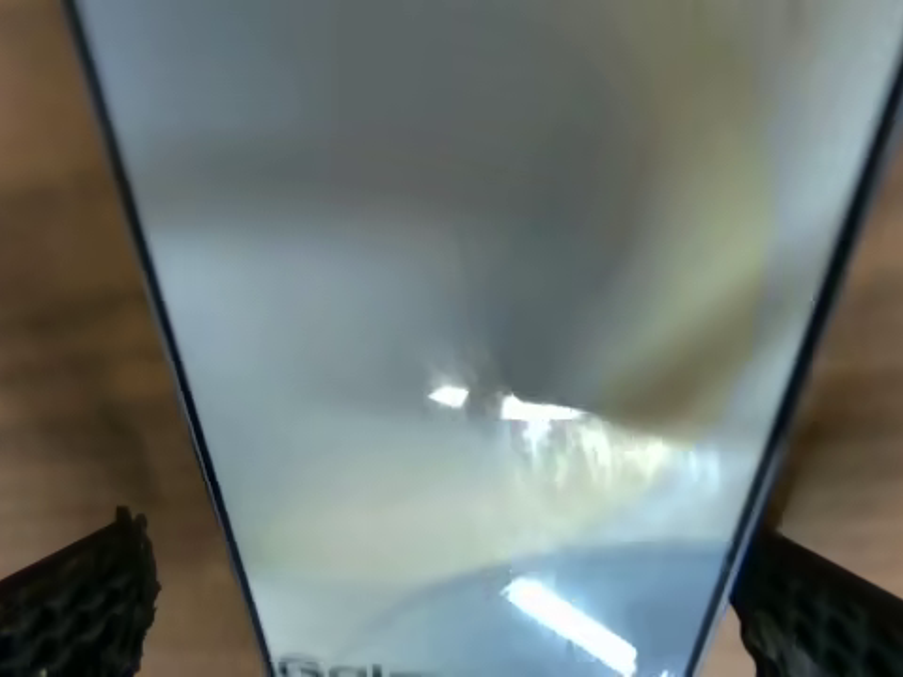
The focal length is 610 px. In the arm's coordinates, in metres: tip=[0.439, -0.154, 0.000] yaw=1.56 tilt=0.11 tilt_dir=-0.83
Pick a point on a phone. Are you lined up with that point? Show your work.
Phone: at (495, 209)
Spot straight below the gripper: (446, 555)
Offset right in the image ~ 0.004 m
Offset up in the image ~ 0.056 m
Image right, in the arm's axes = (cos(yaw), sin(yaw)) = (cos(1.56), sin(1.56)) = (0.011, 1.000)
Image up, in the arm's axes = (-sin(yaw), cos(yaw)) = (-1.000, 0.011)
Move = offset right * image right + offset up * image up = 0.004 * (0.011, 1.000) + 0.056 * (-1.000, 0.011) = (-0.056, 0.005) m
Goal = tip + move = (0.439, -0.154) + (-0.056, 0.005) = (0.383, -0.149) m
Distance to move = sqrt((-0.056)**2 + 0.005**2) = 0.056 m
Lined up (within 0.02 m)? 0.056 >= 0.02, so no
